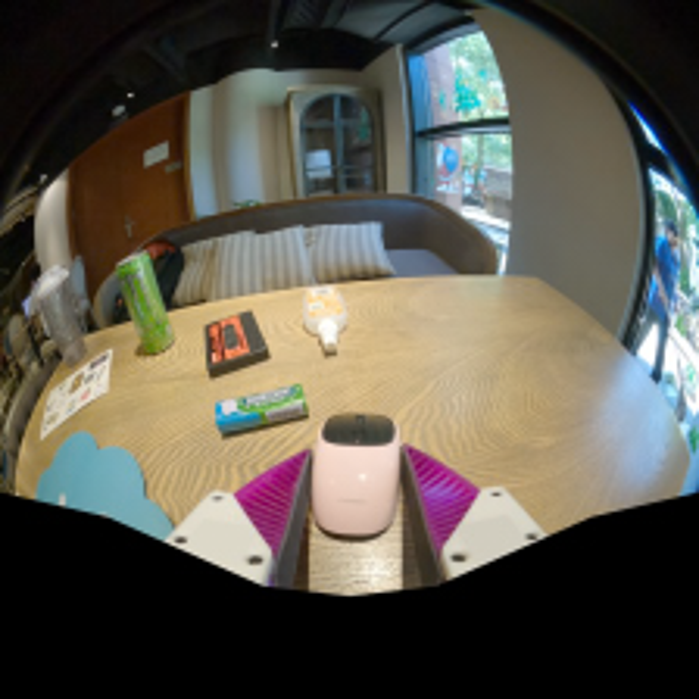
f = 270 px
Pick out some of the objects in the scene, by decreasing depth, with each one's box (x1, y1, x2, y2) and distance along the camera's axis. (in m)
1. glass door cabinet: [287, 87, 384, 197]; 1.846 m
2. brown sofa: [94, 193, 499, 328]; 1.282 m
3. striped pillow: [172, 240, 218, 306]; 1.152 m
4. striped pillow: [306, 222, 396, 284]; 1.067 m
5. striped pillow: [209, 228, 315, 300]; 1.024 m
6. white plastic bottle: [303, 287, 346, 353]; 0.370 m
7. black orange cassette box: [206, 312, 268, 378]; 0.324 m
8. green can: [115, 253, 175, 356]; 0.297 m
9. green blue tube package: [215, 384, 309, 434]; 0.220 m

